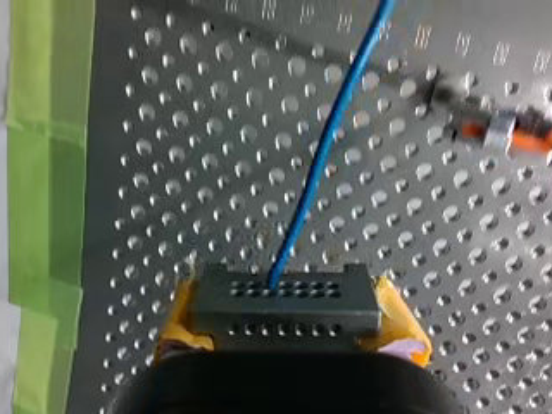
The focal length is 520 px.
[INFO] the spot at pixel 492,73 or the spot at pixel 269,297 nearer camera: the spot at pixel 269,297
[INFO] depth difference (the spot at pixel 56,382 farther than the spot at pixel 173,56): 7.5cm
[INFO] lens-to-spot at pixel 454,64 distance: 26.8cm
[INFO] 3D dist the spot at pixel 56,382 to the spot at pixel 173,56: 24.0cm
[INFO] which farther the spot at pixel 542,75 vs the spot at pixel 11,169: the spot at pixel 11,169
